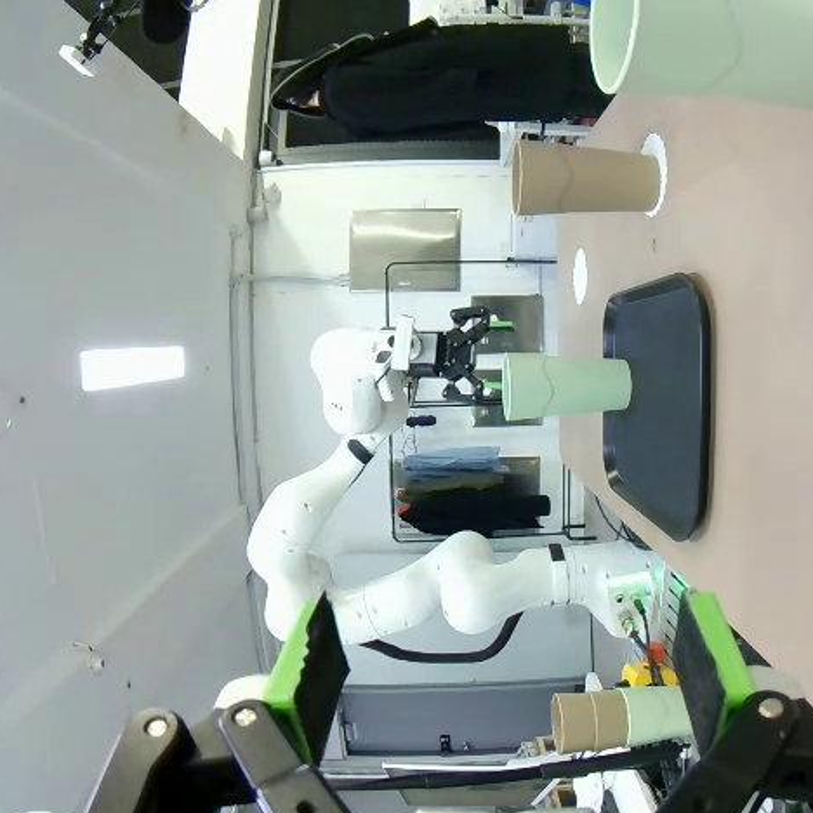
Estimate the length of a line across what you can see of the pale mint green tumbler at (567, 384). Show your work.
Actual size ≈ 6.9 cm
Edge pixels: (567, 358), (567, 414)
Apparent size = 414 - 358 = 56 px
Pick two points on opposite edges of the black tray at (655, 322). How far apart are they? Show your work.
Actual size ≈ 26.3 cm
Edge pixels: (656, 282), (656, 523)
Apparent size = 523 - 282 = 241 px
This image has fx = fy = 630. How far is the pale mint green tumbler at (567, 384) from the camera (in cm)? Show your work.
Depth = focal length × actual size / apparent size = 630 × 6.9 / 56 = 77.6 cm
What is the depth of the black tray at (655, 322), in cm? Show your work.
Depth = focal length × actual size / apparent size = 630 × 26.3 / 241 = 68.8 cm
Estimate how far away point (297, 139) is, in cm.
420.2
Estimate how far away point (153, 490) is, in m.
2.747
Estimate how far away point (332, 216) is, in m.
4.272
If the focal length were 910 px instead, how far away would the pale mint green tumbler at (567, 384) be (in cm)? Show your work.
Depth = focal length × actual size / apparent size = 910 × 6.9 / 56 = 112.1 cm
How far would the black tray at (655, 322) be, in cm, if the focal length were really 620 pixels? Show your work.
Depth = focal length × actual size / apparent size = 620 × 26.3 / 241 = 67.7 cm
